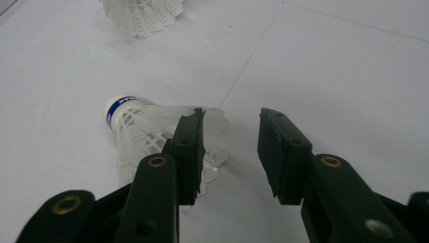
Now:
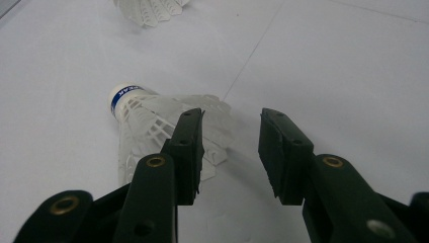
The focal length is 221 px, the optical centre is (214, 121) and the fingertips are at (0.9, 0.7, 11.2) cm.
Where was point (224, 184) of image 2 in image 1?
[224, 187]
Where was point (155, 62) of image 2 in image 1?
[148, 73]
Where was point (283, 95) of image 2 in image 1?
[280, 102]
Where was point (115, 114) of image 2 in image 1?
[111, 126]
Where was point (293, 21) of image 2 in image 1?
[287, 33]
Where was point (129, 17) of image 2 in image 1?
[121, 28]
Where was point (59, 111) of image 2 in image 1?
[51, 124]
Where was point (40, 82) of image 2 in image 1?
[31, 93]
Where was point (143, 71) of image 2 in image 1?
[136, 83]
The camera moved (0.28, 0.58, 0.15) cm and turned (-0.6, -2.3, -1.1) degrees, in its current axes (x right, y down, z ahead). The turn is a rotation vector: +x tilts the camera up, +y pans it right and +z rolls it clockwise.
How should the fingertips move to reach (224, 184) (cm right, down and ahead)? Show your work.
Match in image 1: (224, 187)
Lens distortion: small
Without the rotation = (224, 187) rotated by (0.6, 2.3, 1.1) degrees = (232, 185)
Parallax in x = 232 − 224 = 8 px, too small to triangulate
Depth ≈ 12.7 cm
Right of the camera = (x − centre x) × depth ÷ focal length = (224 − 214) × 12.7 ÷ 221 = 0.6 cm
Down from the camera = (y − centre y) × depth ÷ focal length = (184 − 121) × 12.7 ÷ 221 = 3.6 cm
From the fingertips = (right, down, depth) − fingertips = (0.6, 3.6, 12.7) − (0.9, 0.7, 11.2) = (-0.3, 2.9, 1.5) cm
Is that point where the fingertips would close? no
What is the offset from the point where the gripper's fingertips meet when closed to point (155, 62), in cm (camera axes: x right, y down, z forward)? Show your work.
Match in image 1: (148, 73)
Lens distortion: small
Without the rotation = (148, 73) rotated by (0.6, 2.3, 1.1) degrees = (158, 70)
Parallax in y = 70 − 62 = 8 px, too small to triangulate
Depth ≈ 16.9 cm
Right of the camera = (x − centre x) × depth ÷ focal length = (155 − 214) × 16.9 ÷ 221 = -4.5 cm
Down from the camera = (y − centre y) × depth ÷ focal length = (62 − 121) × 16.9 ÷ 221 = -4.5 cm
From the fingertips = (right, down, depth) − fingertips = (-4.5, -4.5, 16.9) − (0.9, 0.7, 11.2) = (-5.4, -5.2, 5.7) cm
Is that point where the fingertips would close? no
